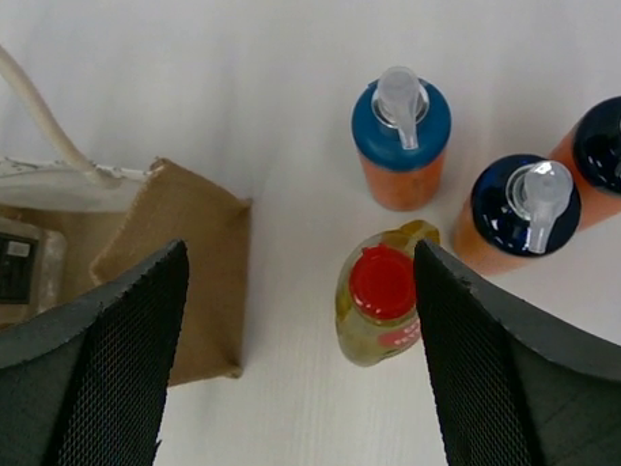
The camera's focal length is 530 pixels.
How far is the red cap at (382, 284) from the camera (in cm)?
20.8
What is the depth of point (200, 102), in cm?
47.1
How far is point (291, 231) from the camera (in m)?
0.43
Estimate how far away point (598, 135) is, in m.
0.27
